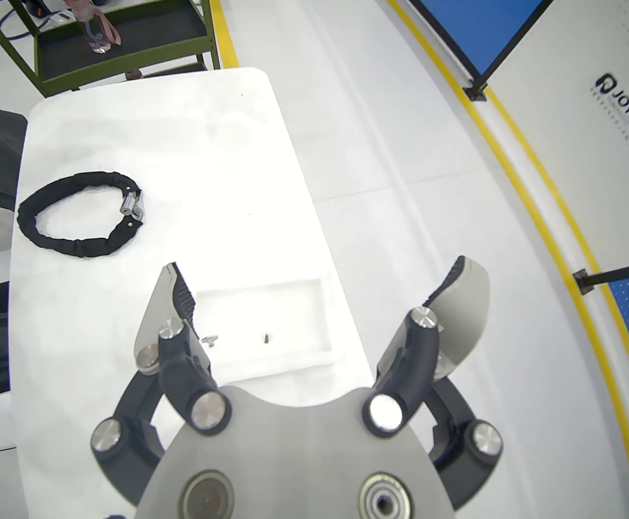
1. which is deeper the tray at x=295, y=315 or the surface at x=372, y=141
The surface at x=372, y=141 is deeper.
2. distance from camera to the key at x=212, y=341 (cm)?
The depth is 39.1 cm.
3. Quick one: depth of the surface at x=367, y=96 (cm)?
Looks like 152.2 cm.
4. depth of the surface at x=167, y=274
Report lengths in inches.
I'd say 4.1 in.
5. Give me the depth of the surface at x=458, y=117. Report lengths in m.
Maybe 1.600 m.
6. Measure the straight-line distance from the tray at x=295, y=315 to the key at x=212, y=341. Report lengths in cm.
14.4 cm or so.
